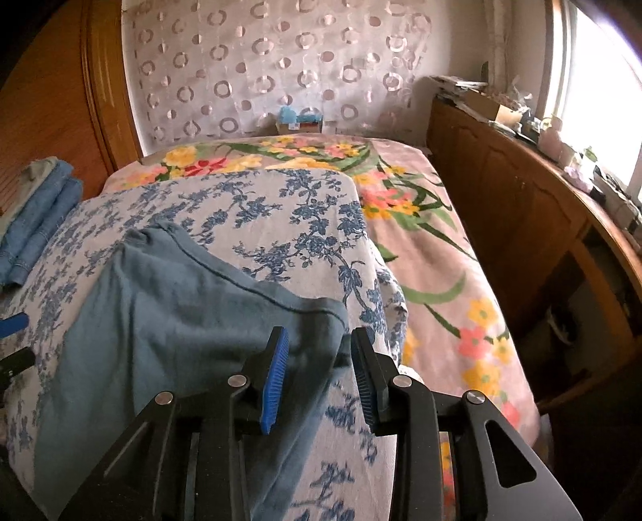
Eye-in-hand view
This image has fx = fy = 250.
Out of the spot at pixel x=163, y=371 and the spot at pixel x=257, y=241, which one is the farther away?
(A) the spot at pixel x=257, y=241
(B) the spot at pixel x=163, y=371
(A)
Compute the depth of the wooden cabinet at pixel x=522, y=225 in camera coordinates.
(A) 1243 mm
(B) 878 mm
(B)
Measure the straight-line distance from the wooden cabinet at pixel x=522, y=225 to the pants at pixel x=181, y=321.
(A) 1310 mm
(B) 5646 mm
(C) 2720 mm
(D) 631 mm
(A)
